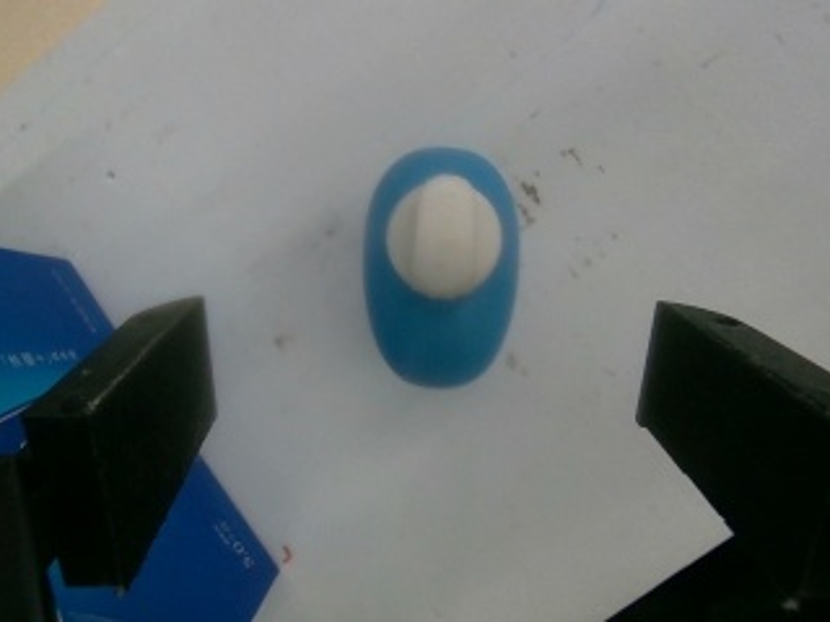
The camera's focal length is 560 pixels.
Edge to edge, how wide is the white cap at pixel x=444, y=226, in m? about 0.032m
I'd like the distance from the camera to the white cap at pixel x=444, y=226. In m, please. about 0.154m
